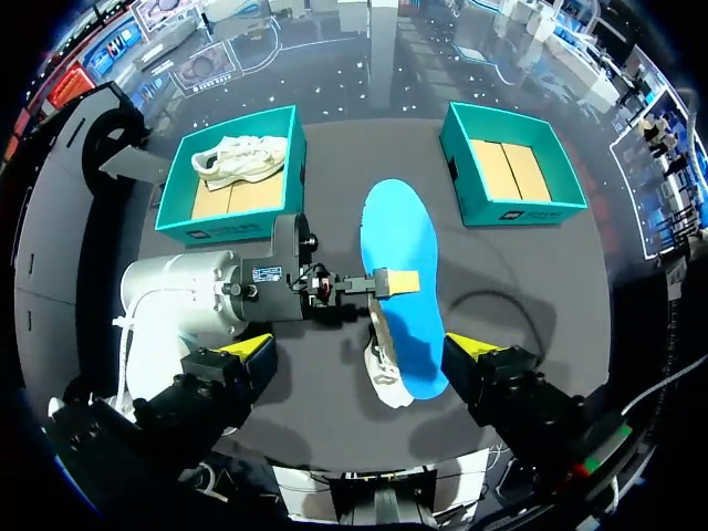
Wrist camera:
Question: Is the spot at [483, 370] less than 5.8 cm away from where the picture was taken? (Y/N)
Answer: N

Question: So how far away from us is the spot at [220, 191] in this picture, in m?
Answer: Estimated at 0.585 m.

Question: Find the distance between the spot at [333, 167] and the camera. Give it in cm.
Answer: Roughly 59.1 cm from the viewpoint.

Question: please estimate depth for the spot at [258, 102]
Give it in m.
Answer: Approximately 0.521 m.

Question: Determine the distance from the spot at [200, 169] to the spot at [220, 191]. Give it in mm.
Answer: Approximately 102 mm.

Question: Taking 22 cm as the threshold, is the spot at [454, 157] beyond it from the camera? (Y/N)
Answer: Y

